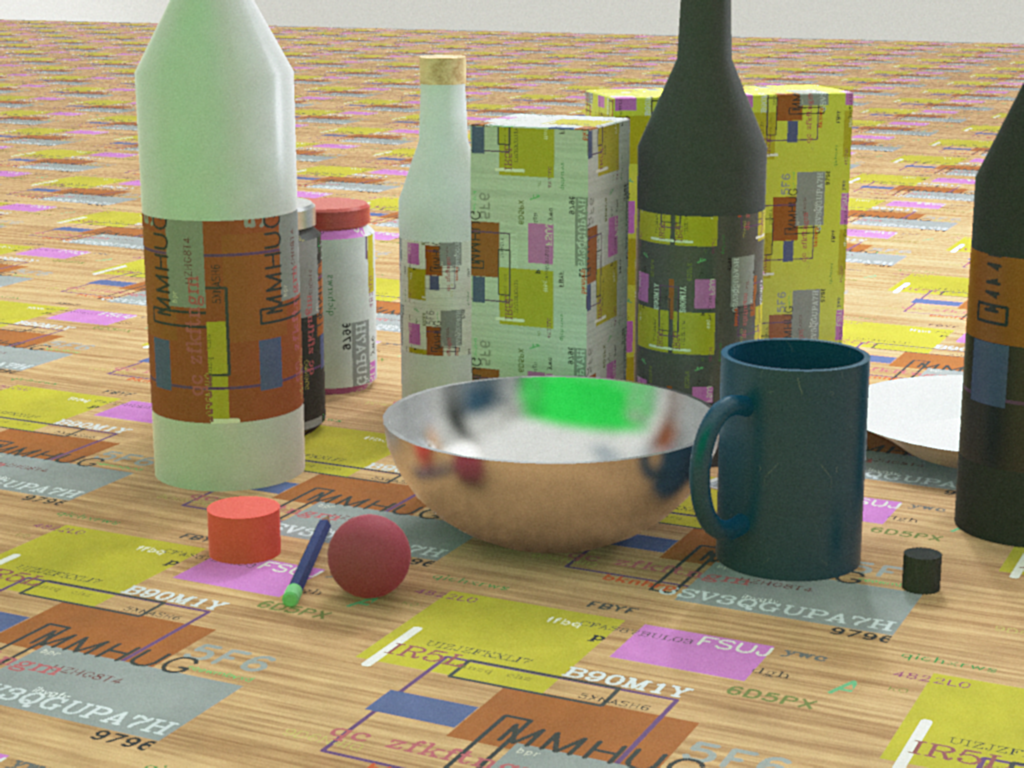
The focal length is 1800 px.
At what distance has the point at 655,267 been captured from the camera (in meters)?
1.053

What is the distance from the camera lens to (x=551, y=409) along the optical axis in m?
1.027

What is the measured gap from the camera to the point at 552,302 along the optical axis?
1032 millimetres

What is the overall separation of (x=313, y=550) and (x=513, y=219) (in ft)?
0.789

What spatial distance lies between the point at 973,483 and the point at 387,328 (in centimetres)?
62.0

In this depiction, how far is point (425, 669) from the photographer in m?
0.776

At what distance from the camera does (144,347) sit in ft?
4.539

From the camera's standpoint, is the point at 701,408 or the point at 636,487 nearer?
the point at 636,487

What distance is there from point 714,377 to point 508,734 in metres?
0.391

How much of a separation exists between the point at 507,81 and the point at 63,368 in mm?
2690

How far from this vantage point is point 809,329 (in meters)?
1.222

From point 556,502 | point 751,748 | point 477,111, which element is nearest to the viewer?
point 751,748

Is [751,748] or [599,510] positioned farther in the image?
[599,510]

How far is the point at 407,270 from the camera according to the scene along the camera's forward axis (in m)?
1.176

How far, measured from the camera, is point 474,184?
1.036 m

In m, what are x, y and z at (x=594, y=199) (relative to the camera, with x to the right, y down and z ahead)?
(0.047, -0.104, 1.019)

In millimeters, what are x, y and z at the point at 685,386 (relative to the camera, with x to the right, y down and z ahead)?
(102, 1, 1059)
